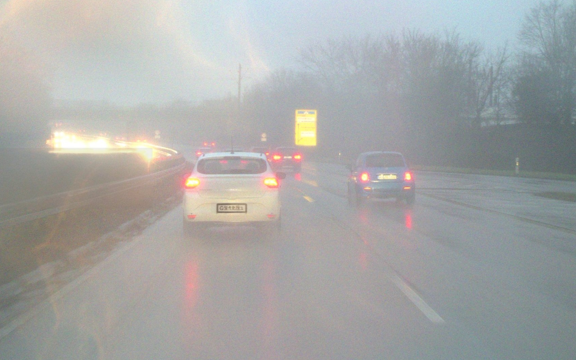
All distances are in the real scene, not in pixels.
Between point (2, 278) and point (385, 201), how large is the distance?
18.7m

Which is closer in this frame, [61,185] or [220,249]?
[220,249]

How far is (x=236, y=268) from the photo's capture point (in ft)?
62.6

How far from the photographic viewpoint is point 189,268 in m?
19.0

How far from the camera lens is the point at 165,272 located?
748 inches

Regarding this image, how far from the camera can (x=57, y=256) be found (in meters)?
15.4

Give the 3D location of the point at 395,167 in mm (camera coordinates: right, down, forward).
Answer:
(2858, -338, 30809)

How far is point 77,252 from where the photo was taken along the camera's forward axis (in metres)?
16.5

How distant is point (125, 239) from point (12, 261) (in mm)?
4440

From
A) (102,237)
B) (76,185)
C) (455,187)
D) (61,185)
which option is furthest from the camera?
(455,187)

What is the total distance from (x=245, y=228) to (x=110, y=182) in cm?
903

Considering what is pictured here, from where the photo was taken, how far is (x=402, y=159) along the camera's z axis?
30839 millimetres

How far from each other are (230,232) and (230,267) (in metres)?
0.58

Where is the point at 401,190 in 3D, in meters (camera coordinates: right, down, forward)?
(3.00, 0.28, 30.65)

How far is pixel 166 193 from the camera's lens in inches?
752

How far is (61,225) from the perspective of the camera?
20713mm

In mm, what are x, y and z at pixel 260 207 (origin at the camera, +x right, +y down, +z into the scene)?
(-446, 453, 19102)

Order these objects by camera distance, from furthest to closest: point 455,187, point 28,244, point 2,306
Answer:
point 455,187, point 28,244, point 2,306

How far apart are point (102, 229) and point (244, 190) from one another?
133 inches

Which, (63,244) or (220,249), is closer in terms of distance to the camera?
(63,244)

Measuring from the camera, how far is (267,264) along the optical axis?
62.5ft

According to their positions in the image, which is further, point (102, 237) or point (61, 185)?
point (61, 185)

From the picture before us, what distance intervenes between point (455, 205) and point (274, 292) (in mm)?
12409
